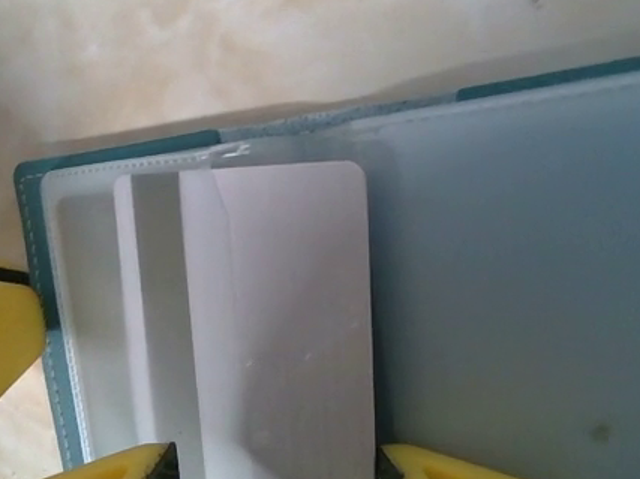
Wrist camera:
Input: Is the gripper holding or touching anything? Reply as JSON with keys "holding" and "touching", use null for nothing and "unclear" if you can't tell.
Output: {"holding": null, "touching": "unclear"}
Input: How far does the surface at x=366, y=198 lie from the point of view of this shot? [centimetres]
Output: 9 centimeters
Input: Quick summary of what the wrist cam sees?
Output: An open teal cover with stitched edges and clear plastic sleeves lies on a pale, mottled surface. A whitish card with a grey stripe sits at the left sleeve. Yellow tips poke in from the left and bottom edges of the frame.
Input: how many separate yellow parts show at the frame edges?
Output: Three
